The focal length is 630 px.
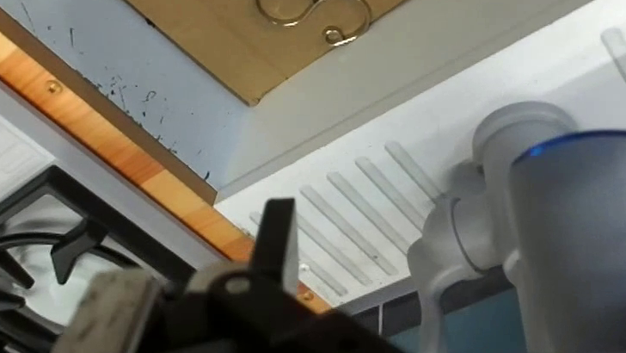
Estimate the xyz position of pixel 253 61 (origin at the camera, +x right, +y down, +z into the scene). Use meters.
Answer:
(-0.037, -0.073, 0.400)

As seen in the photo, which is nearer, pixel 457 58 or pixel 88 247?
pixel 457 58

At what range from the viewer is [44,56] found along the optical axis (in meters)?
0.311

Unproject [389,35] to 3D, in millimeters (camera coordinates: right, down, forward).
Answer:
(43, -80, 352)

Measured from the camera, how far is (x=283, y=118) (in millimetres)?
375

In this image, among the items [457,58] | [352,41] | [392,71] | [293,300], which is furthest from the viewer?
[352,41]

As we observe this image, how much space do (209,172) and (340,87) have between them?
0.292 feet

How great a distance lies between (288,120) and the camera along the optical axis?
369 mm

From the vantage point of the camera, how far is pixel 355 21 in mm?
376

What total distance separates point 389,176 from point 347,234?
51 mm

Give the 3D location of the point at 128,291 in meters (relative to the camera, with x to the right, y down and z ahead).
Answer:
(-0.031, 0.019, 0.112)

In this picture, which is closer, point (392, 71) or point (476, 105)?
point (476, 105)

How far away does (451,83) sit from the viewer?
11.05 inches

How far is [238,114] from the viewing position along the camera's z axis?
0.415 meters

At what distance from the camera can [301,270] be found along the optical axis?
383 mm

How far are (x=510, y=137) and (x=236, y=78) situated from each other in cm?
19.8

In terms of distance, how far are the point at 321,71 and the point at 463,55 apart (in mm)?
118

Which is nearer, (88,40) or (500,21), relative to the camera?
(500,21)

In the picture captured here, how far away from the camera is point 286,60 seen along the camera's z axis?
400 millimetres

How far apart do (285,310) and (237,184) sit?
0.831 feet

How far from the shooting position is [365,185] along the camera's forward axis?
0.329 m

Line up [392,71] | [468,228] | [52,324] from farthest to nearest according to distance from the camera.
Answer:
[52,324] → [392,71] → [468,228]

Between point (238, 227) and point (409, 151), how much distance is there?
0.365 ft
